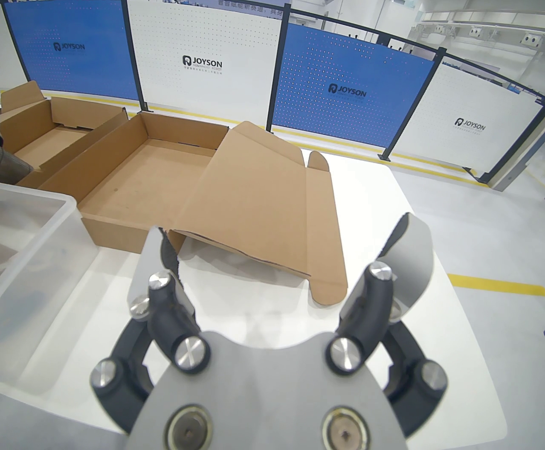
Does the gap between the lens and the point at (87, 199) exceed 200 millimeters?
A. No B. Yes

B.

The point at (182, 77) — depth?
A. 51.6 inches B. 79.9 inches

B.

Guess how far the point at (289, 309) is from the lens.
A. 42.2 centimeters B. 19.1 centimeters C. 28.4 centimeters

C.

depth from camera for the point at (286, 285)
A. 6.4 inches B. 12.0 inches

B.

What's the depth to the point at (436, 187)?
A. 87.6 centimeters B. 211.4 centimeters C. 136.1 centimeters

B.

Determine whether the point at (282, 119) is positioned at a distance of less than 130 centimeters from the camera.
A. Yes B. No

B.

